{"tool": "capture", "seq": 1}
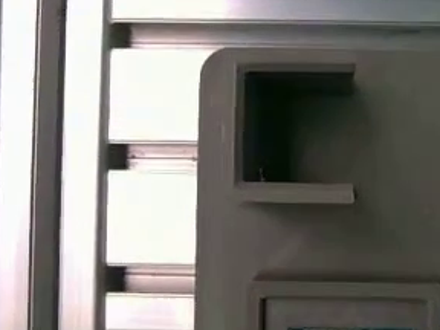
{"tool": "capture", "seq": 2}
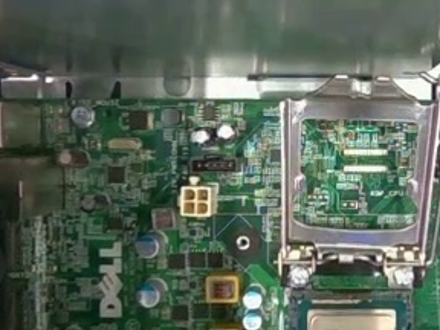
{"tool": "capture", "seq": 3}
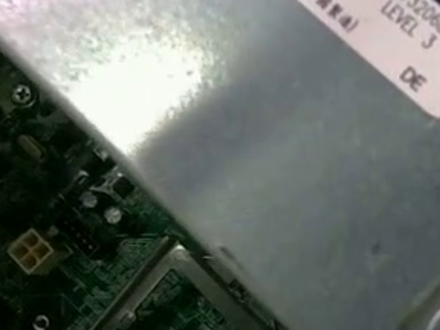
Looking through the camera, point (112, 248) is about 191 millimeters away.
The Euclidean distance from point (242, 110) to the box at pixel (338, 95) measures 8 millimeters.
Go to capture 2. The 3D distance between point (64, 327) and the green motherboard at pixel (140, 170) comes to 62 millimeters.
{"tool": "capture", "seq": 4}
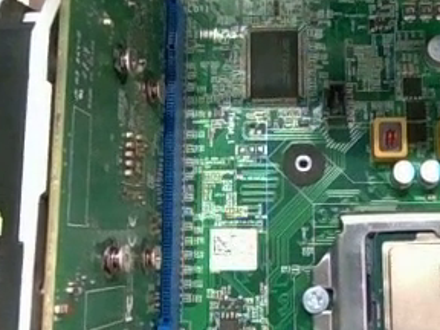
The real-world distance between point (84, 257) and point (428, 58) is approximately 106 millimeters.
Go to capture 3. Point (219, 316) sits 184 millimeters from the camera.
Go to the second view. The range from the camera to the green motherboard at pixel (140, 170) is 216 millimeters.
